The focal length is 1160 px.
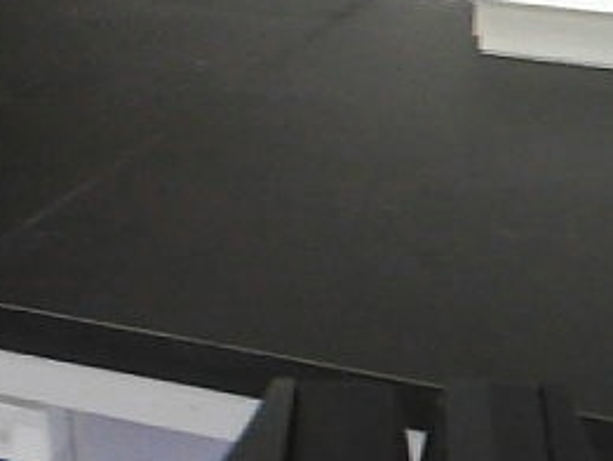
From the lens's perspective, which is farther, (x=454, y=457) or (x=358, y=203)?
(x=358, y=203)

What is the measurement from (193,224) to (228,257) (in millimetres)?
46

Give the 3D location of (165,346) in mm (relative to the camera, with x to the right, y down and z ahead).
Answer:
(-62, 52, 531)

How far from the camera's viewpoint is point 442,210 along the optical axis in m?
0.66

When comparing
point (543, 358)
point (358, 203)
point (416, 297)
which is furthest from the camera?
point (358, 203)

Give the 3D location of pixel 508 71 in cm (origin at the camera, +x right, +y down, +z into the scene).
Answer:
(16.4, -12.9, 92.6)

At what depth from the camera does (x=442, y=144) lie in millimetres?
766

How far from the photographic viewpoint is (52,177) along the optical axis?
2.303ft

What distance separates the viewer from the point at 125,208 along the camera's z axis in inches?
26.05

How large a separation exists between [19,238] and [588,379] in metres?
0.31

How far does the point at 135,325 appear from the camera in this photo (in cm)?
54.0

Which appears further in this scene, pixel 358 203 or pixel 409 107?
pixel 409 107

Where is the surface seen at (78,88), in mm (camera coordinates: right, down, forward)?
(-163, -103, 857)

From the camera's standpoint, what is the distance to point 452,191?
27.12 inches

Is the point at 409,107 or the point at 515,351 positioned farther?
the point at 409,107

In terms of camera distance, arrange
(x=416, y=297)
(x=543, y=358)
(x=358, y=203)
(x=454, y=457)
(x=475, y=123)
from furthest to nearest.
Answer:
1. (x=475, y=123)
2. (x=358, y=203)
3. (x=416, y=297)
4. (x=543, y=358)
5. (x=454, y=457)

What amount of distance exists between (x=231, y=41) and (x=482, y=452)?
900 millimetres

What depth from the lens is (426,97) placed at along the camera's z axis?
860 millimetres

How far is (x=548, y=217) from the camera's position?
655mm

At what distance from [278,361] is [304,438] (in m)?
0.41

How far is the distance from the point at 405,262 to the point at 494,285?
5.1 cm

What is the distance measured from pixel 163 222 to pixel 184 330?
4.81 inches

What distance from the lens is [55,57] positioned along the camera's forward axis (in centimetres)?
92.6
